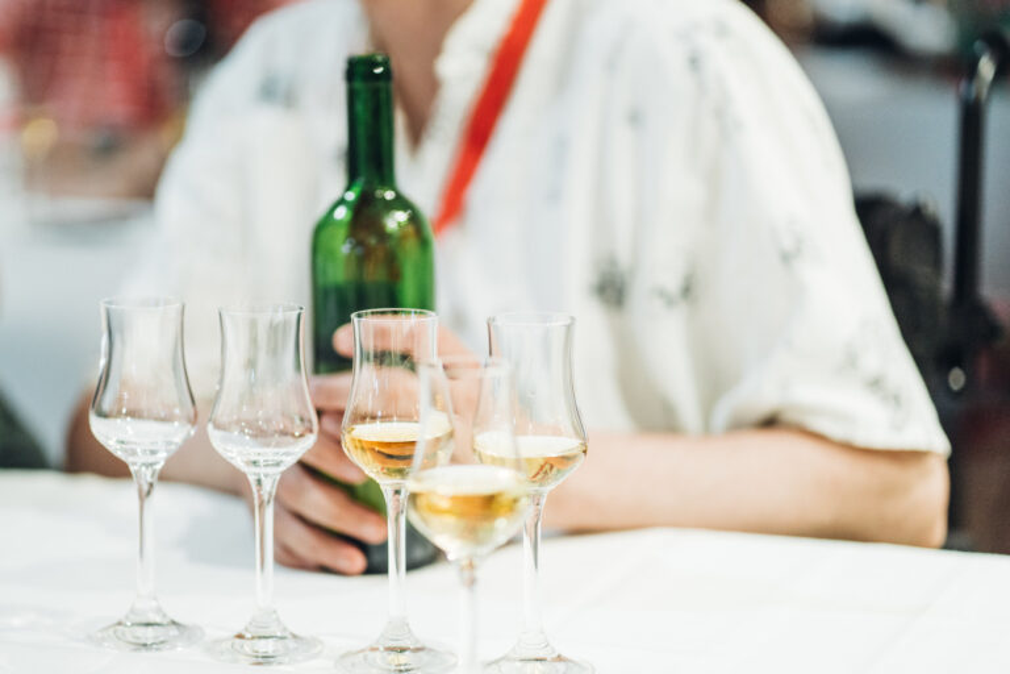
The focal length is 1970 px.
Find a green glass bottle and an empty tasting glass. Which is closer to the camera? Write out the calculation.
Green glass bottle: at (371, 248), depth: about 115.1 cm
Empty tasting glass: at (264, 452), depth: about 100.0 cm
Comparison: 100.0 < 115.1
Answer: empty tasting glass
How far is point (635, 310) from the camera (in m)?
1.412
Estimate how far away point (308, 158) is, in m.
1.582
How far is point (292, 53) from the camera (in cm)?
164.4
